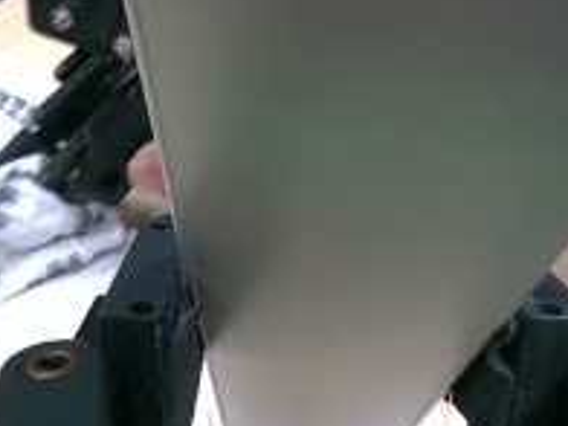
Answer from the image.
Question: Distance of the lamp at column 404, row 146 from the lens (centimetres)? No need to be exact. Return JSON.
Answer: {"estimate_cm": 6}

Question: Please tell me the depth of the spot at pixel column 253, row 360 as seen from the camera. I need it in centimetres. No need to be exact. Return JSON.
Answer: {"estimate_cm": 10}

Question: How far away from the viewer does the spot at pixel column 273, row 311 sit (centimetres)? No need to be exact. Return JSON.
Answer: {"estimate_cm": 9}

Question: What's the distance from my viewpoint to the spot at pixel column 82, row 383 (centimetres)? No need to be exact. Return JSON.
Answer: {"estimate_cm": 7}

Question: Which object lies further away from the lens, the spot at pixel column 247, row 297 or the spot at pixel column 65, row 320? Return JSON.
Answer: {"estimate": "spot at pixel column 65, row 320"}

